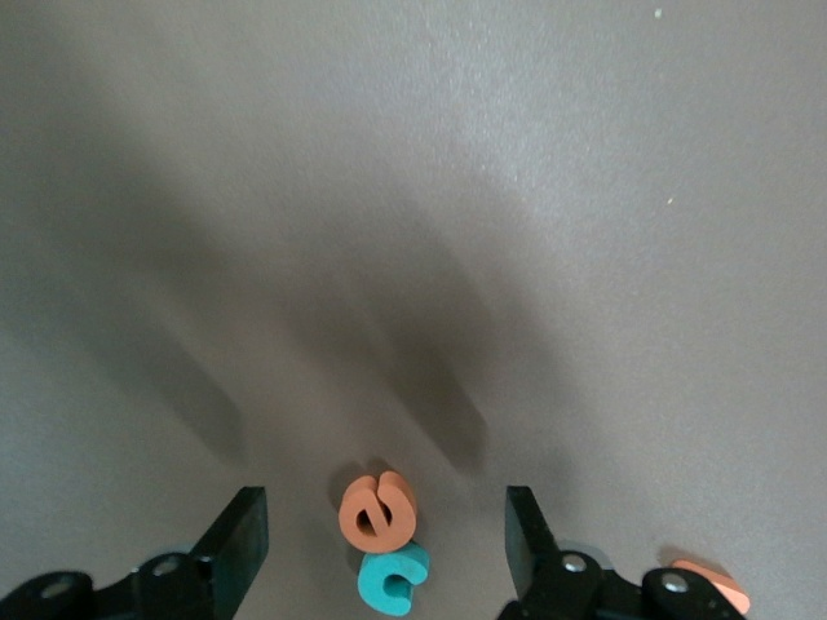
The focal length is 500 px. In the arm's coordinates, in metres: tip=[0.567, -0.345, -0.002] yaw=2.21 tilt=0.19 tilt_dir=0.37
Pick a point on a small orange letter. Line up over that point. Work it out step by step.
Small orange letter: at (377, 513)
Spot straight below the gripper: (386, 504)
Error right in the picture ~ -0.003 m
Error up in the picture ~ -0.002 m
Picture right, in the arm's axes = (cos(yaw), sin(yaw)) = (cos(2.21), sin(2.21)) = (-0.597, 0.803)
Picture up, in the arm's axes = (-sin(yaw), cos(yaw)) = (-0.803, -0.597)
Move = error right * picture right + error up * picture up = -0.003 * (-0.597, 0.803) + (-0.002) * (-0.803, -0.597) = (0.003, -0.001) m
Target = tip + move = (0.567, -0.345) + (0.003, -0.001) = (0.570, -0.346) m
Distance to move = sqrt(0.003**2 + (-0.001)**2) = 0.003 m
Lined up to begin with (within 0.02 m)? 0.003 < 0.02, so yes
